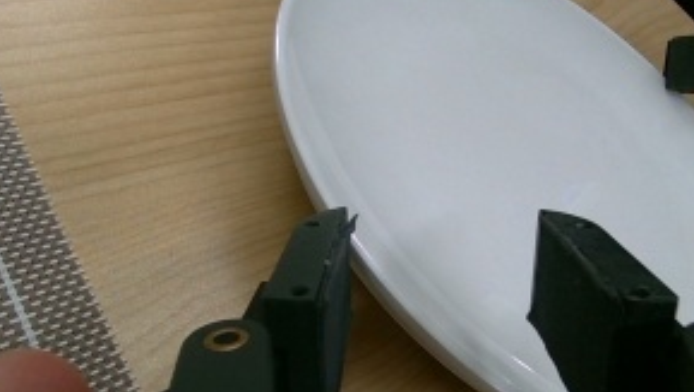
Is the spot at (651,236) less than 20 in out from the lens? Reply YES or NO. YES
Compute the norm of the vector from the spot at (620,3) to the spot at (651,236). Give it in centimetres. 24.5
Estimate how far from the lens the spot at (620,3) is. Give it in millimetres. 365
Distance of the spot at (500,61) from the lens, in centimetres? 21.5
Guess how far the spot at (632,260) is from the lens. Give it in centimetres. 7.4
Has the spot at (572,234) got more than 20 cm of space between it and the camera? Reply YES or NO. NO
